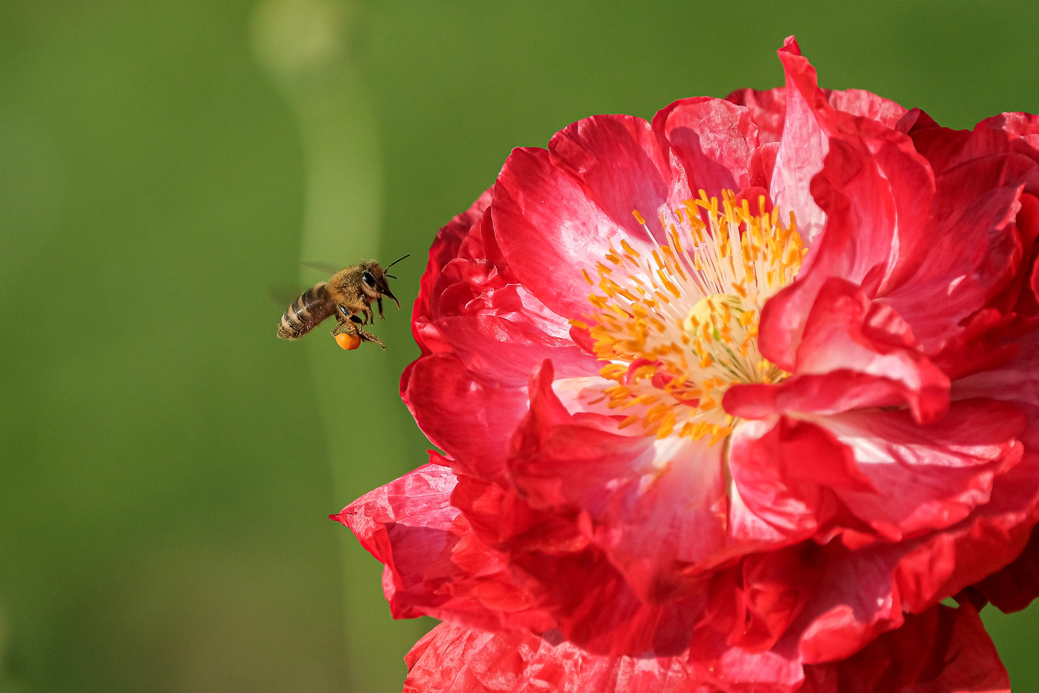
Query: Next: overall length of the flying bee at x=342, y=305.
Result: 1.5 centimeters.
